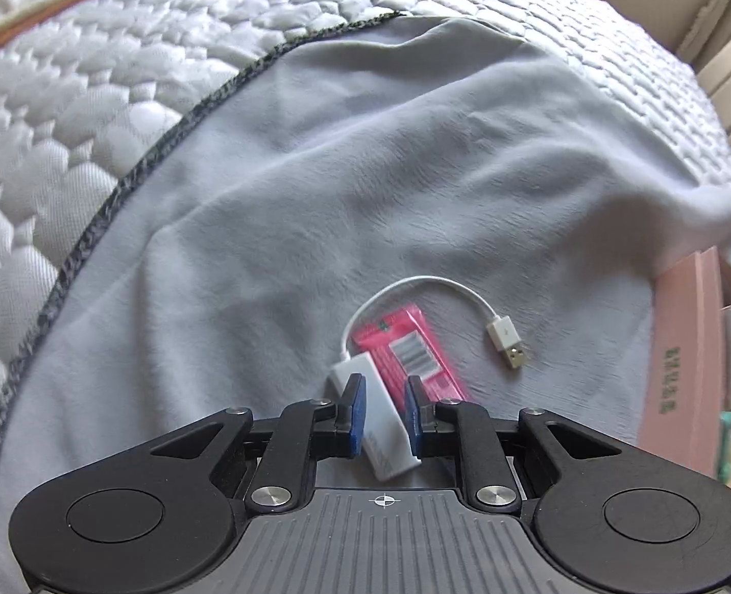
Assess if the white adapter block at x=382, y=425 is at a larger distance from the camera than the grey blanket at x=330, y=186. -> No
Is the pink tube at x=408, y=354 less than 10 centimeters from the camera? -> No
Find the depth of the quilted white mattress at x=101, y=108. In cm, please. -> 23 centimeters
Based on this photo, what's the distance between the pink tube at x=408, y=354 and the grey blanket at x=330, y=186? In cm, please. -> 10 centimeters
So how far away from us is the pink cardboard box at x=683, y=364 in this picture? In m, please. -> 0.19 meters
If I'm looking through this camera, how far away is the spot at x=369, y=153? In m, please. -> 0.22 meters
